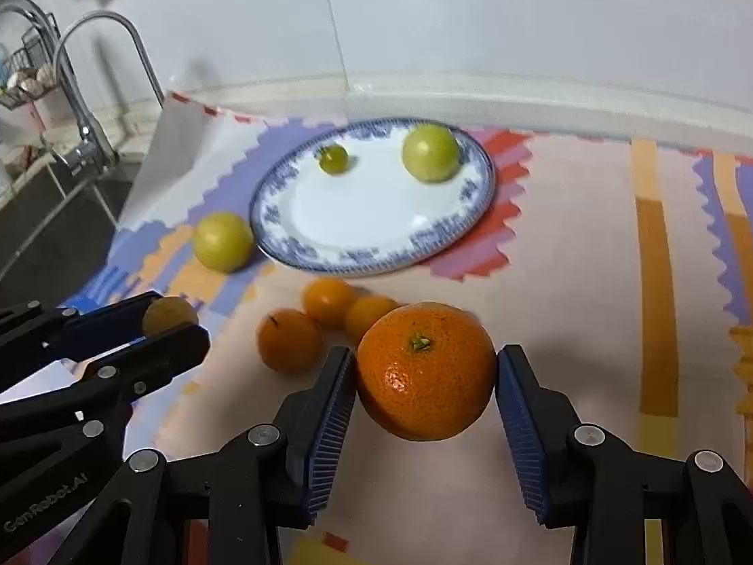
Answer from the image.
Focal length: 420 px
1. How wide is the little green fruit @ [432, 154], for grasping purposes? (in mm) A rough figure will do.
roughly 48 millimetres
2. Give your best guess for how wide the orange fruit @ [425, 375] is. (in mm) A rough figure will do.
About 37 millimetres.
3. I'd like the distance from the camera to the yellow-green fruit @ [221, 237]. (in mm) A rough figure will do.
Estimated at 293 millimetres.
